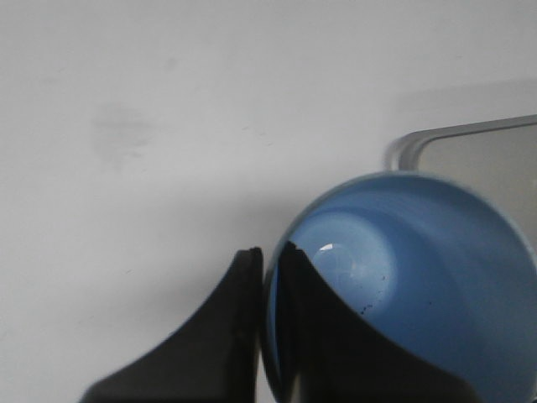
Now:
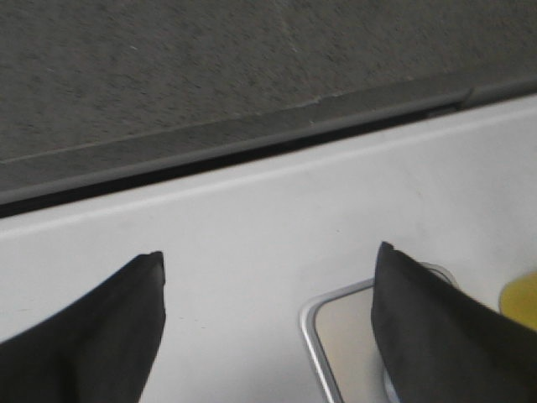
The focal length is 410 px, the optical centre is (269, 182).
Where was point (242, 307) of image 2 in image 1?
[322, 130]
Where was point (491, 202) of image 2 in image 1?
out of view
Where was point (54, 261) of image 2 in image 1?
[91, 29]
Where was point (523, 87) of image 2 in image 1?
out of view
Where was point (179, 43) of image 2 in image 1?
out of view
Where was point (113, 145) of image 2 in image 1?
out of view
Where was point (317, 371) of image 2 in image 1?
hidden
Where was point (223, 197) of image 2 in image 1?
out of view
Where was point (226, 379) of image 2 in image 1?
[295, 205]
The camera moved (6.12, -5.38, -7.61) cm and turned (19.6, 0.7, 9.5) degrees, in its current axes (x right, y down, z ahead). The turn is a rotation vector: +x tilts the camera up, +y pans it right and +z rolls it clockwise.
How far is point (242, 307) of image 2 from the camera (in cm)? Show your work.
Match in image 1: (322, 130)
Lens distortion: small
With the camera's turn undone = (322, 130) rotated by (-19.6, -0.7, -9.5) degrees = (320, 263)
Shift in x = 320 - 242 = 78 px
Pixels from centre = 320 - 269 = 51 px
Depth = (focal length × move right - pixels from centre × move ahead) / shift = (410 × 6.12 - 51 × (-7.61)) / 78 = (2509.2 - (-388.11)) / 78 = 2897.31 / 78 = 37.1 cm
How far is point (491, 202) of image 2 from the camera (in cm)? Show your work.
Match in image 1: out of view, so can't triangulate
Depth ≈ 45.4 cm
